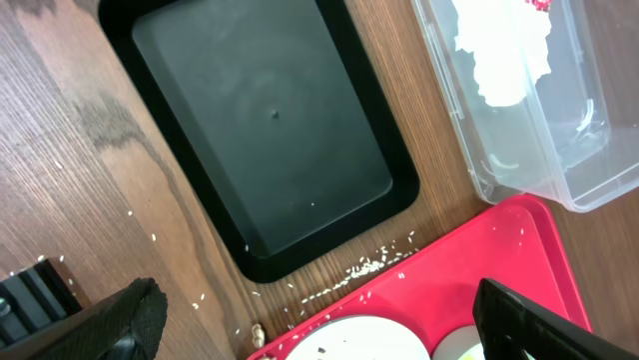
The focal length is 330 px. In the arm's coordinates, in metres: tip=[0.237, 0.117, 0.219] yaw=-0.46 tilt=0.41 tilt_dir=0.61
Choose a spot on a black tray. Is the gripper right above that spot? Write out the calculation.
Black tray: pixel (252, 73)
Spot straight below the gripper: (270, 192)
Offset right in the image: about -0.018 m
Offset up in the image: about 0.113 m
Image right, in the arm's axes = (cos(yaw), sin(yaw)) = (cos(-0.46), sin(-0.46)) = (0.896, -0.444)
Image up, in the arm's axes = (-sin(yaw), cos(yaw)) = (0.444, 0.896)
Move = offset right * image right + offset up * image up = -0.018 * (0.896, -0.444) + 0.113 * (0.444, 0.896) = (0.034, 0.109) m
Goal = tip + move = (0.237, 0.117) + (0.034, 0.109) = (0.271, 0.226) m
Distance to move = sqrt(0.034^2 + 0.109^2) = 0.114 m
Lined up (within 0.02 m)? 0.114 >= 0.02, so no
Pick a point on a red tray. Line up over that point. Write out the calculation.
Red tray: pixel (504, 248)
Spot straight below the gripper: (270, 192)
Offset right in the image: about 0.277 m
Offset up in the image: about -0.073 m
Image right, in the arm's axes = (cos(yaw), sin(yaw)) = (cos(-0.46), sin(-0.46)) = (0.896, -0.444)
Image up, in the arm's axes = (-sin(yaw), cos(yaw)) = (0.444, 0.896)
Move = offset right * image right + offset up * image up = 0.277 * (0.896, -0.444) + (-0.073) * (0.444, 0.896) = (0.216, -0.188) m
Goal = tip + move = (0.237, 0.117) + (0.216, -0.188) = (0.453, -0.071) m
Distance to move = sqrt(0.216^2 + (-0.188)^2) = 0.286 m
Lined up to begin with (within 0.02 m)? 0.286 >= 0.02, so no
